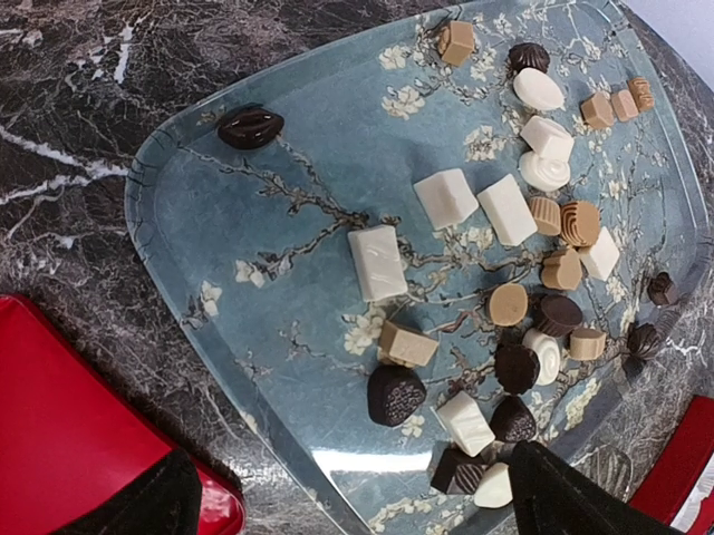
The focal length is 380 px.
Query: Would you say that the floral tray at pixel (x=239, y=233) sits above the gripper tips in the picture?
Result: yes
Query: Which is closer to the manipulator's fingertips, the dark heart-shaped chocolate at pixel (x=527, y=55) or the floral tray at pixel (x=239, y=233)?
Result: the floral tray
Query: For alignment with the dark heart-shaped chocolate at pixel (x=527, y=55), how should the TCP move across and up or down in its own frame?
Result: right: 117 mm, up: 133 mm
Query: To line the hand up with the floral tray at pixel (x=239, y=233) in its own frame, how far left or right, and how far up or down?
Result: left: 55 mm, up: 30 mm
